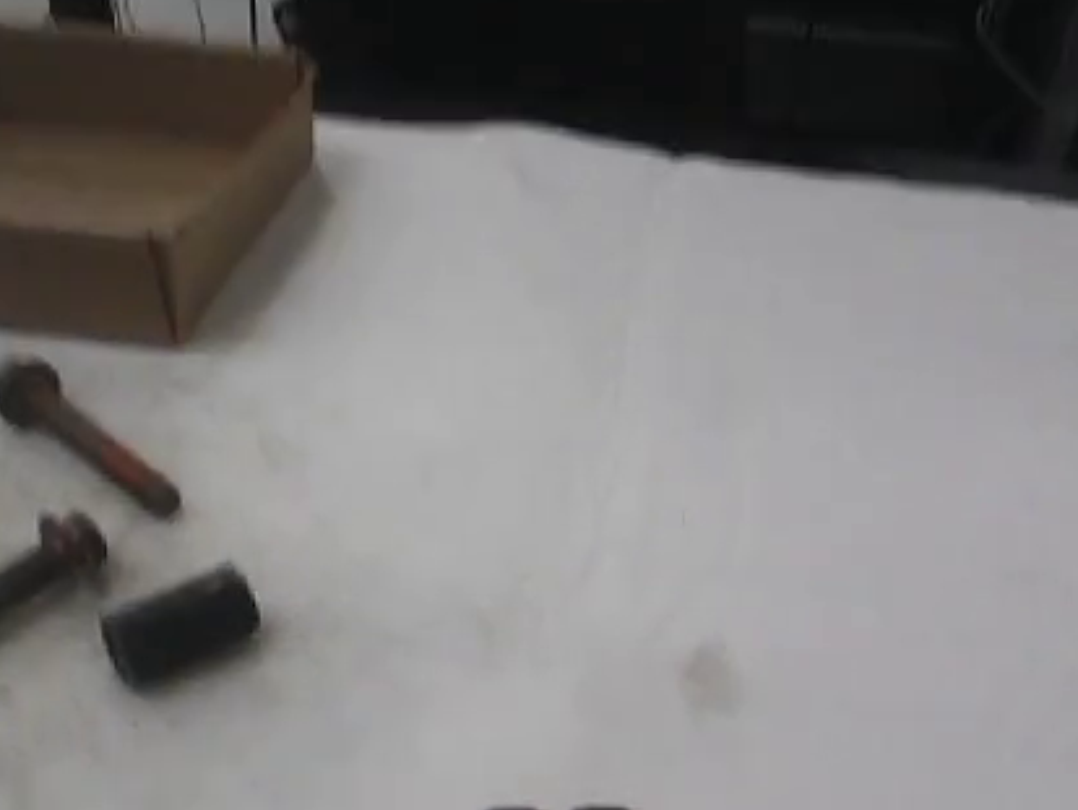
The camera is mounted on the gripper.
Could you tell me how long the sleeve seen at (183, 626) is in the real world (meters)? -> It's 0.039 m long.
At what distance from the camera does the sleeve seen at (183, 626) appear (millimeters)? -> Estimated at 327 mm.
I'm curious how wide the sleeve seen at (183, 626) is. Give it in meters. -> Just about 0.023 m.
